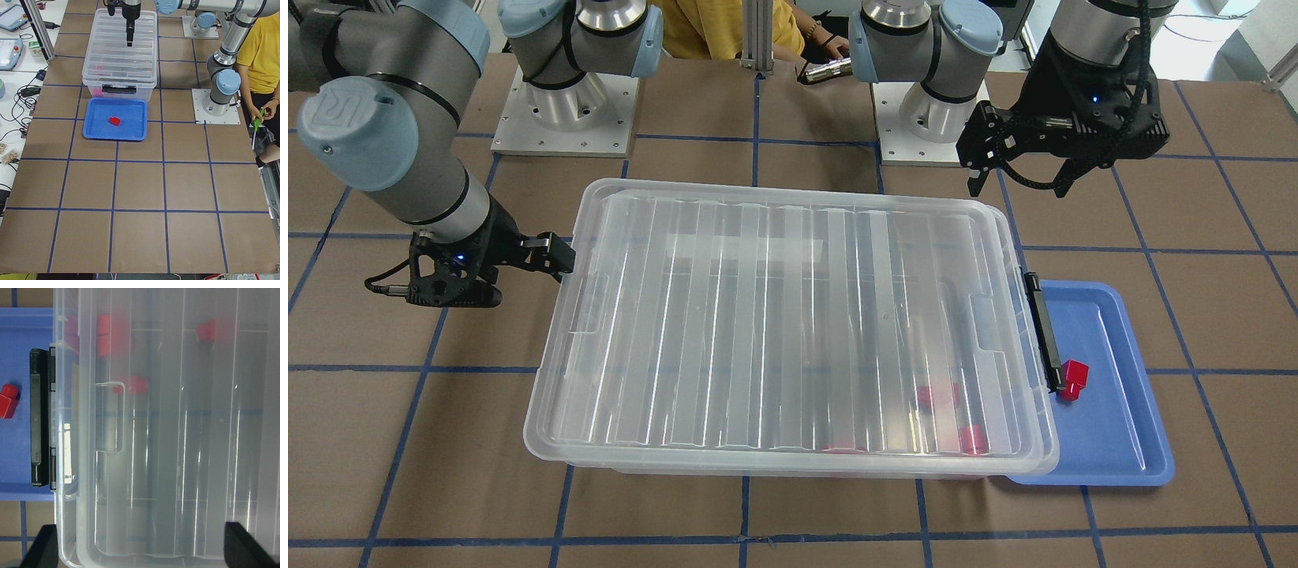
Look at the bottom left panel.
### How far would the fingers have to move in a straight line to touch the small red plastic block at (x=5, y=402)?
38.1cm

